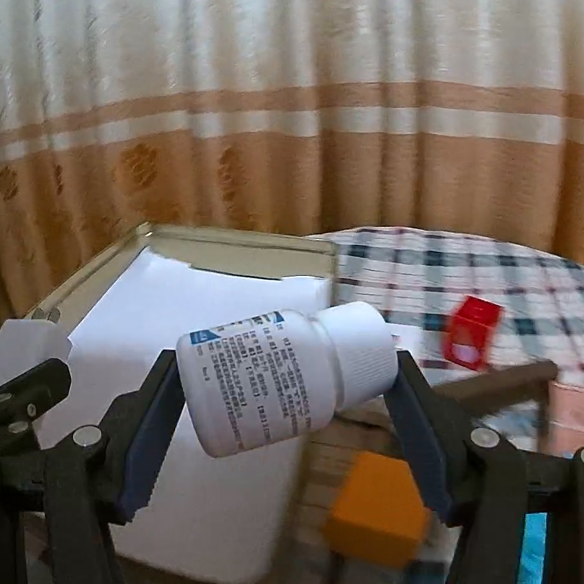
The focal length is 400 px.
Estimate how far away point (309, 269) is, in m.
0.359
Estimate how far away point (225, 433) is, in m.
0.086
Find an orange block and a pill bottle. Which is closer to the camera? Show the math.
Orange block: pixel (376, 522), depth ≈ 13.0 cm
Pill bottle: pixel (265, 379), depth ≈ 9.1 cm
Comparison: 9.1 < 13.0
Answer: pill bottle
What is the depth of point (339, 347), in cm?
9.9
